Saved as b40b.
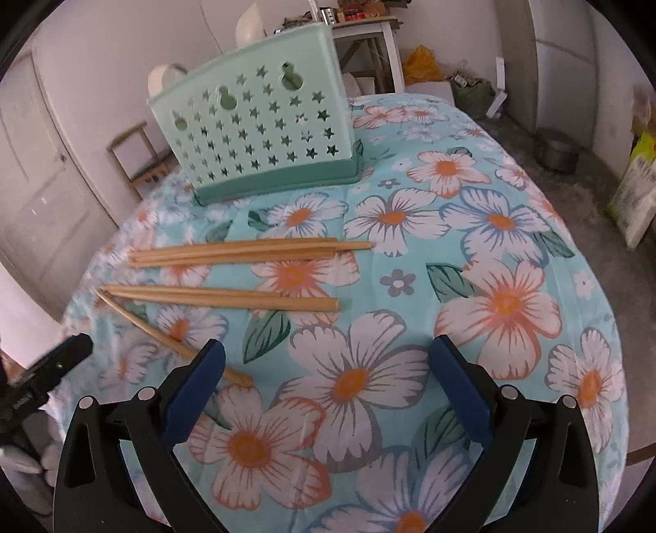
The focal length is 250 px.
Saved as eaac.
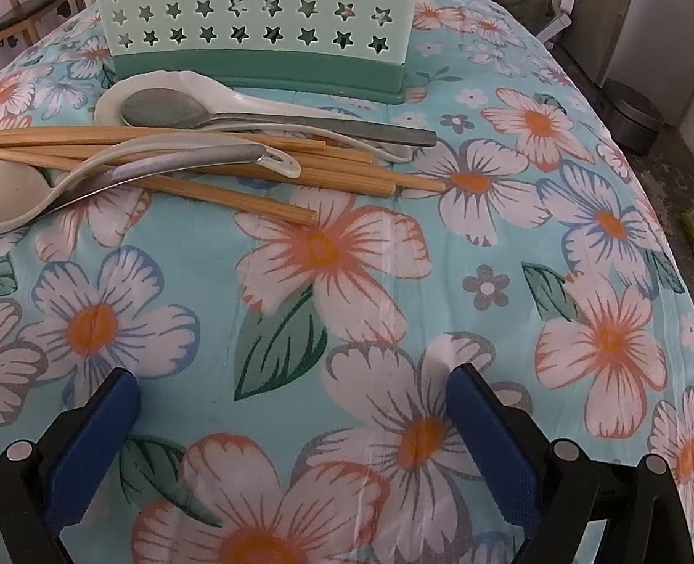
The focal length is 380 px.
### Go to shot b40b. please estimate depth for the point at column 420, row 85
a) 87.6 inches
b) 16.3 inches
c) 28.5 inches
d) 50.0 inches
d

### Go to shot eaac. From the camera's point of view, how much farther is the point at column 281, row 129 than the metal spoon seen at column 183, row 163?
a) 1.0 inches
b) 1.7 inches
b

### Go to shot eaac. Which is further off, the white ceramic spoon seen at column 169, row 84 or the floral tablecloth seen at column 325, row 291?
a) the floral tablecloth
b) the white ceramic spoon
b

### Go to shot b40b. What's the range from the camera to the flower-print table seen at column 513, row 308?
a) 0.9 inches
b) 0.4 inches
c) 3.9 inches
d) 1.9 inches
c

